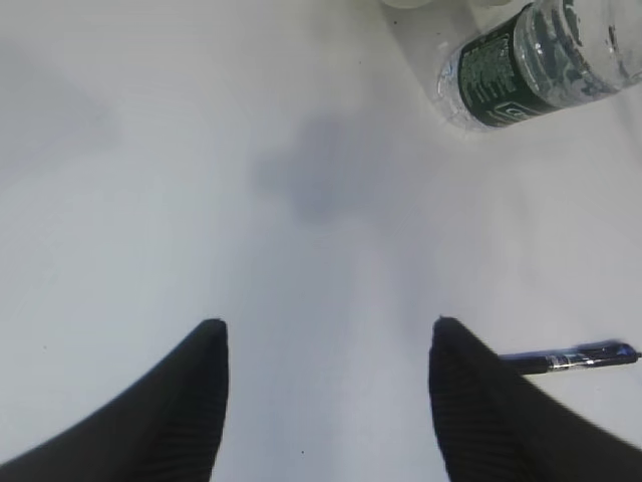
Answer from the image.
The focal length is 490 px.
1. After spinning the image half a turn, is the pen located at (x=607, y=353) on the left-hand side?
yes
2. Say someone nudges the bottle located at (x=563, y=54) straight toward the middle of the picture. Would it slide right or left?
left
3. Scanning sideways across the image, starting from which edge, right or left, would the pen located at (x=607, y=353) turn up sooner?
right
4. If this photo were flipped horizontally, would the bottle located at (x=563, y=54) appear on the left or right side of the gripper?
left
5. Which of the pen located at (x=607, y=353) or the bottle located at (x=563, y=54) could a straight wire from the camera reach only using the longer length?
the pen
